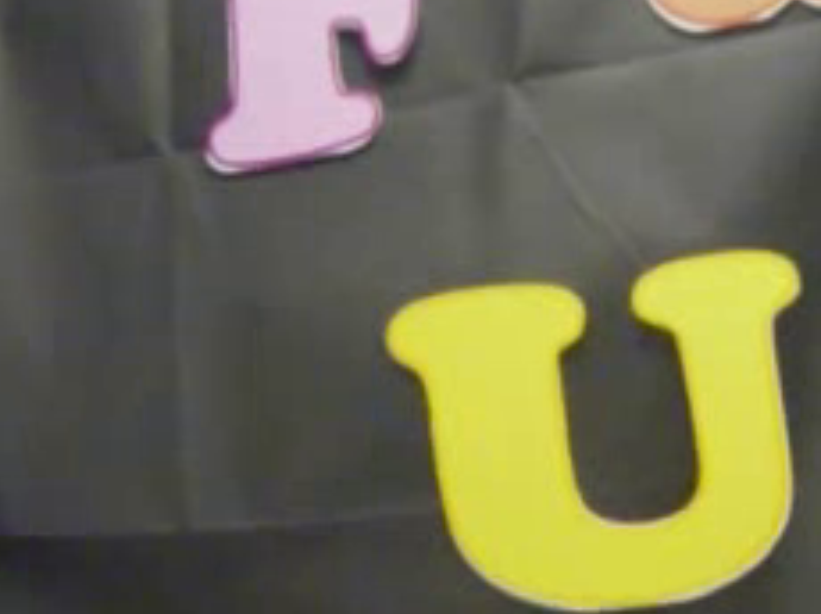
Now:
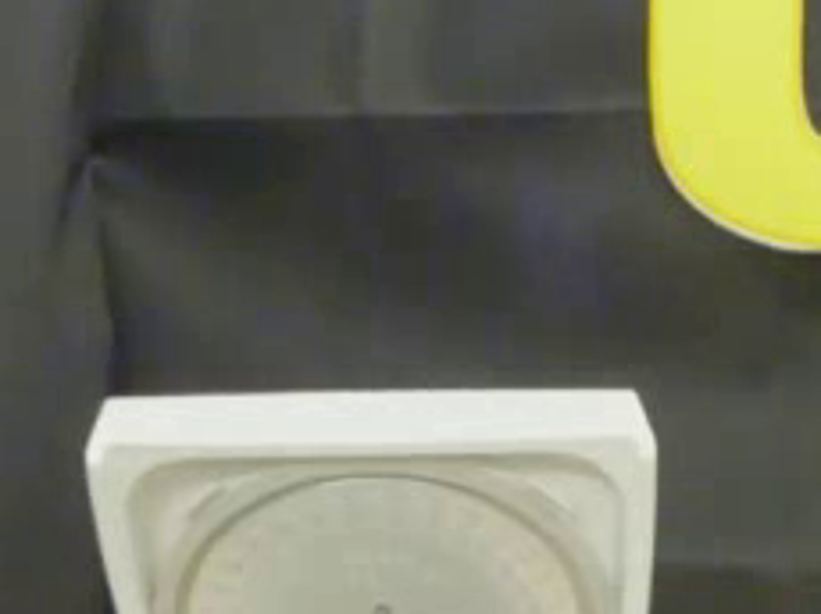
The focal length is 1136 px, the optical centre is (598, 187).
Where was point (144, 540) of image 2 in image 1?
out of view
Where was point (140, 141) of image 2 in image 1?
out of view
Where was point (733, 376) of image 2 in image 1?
out of view
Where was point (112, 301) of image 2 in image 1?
out of view
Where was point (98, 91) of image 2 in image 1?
out of view
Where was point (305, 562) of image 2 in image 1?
out of view
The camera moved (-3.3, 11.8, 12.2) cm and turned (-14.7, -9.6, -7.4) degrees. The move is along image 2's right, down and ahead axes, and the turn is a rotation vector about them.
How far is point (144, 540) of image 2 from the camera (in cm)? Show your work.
In image 1: out of view, so can't triangulate
Depth ≈ 47.5 cm
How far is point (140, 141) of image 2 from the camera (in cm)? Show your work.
In image 1: out of view, so can't triangulate
Depth ≈ 105.3 cm
